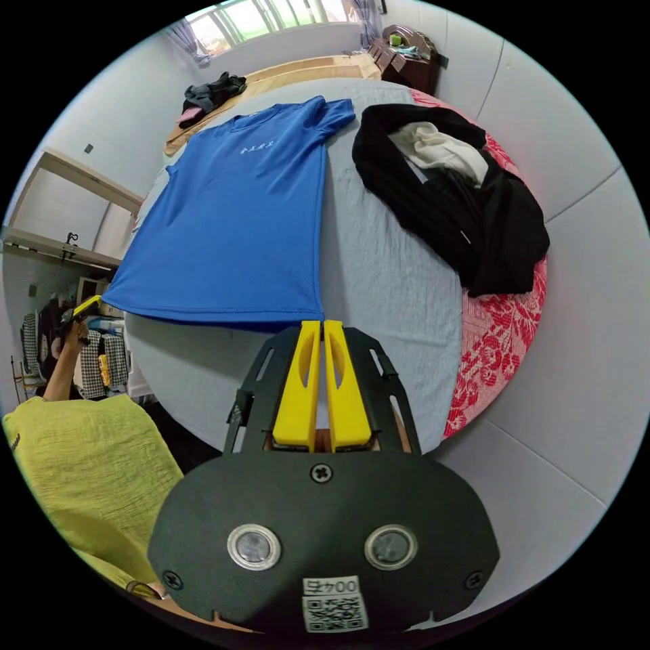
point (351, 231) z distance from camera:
0.317 m
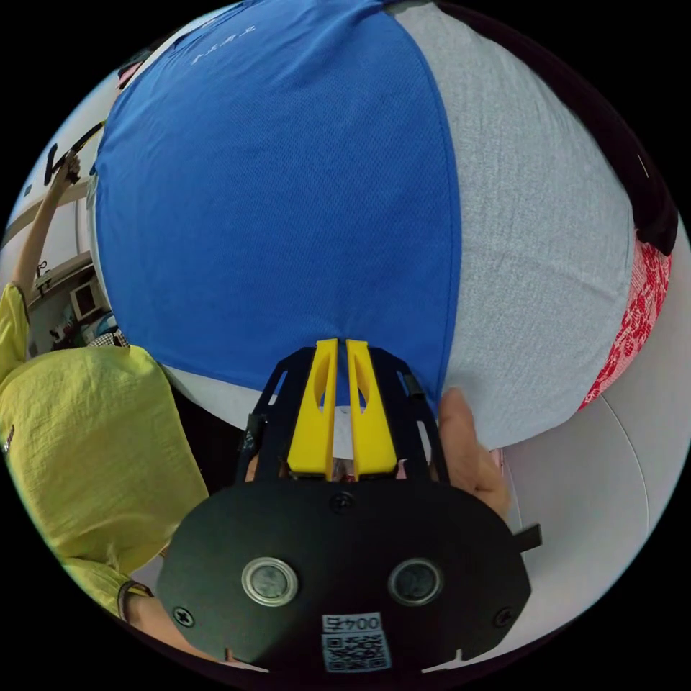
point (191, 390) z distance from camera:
0.304 m
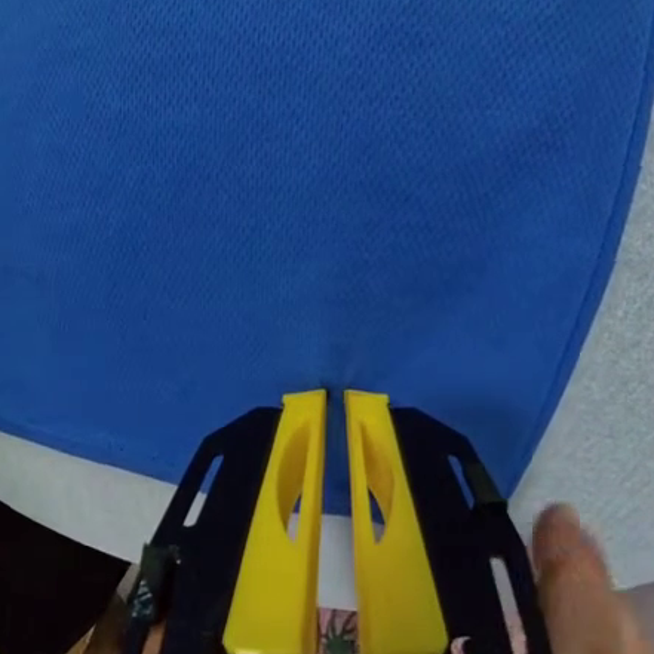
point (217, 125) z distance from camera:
0.135 m
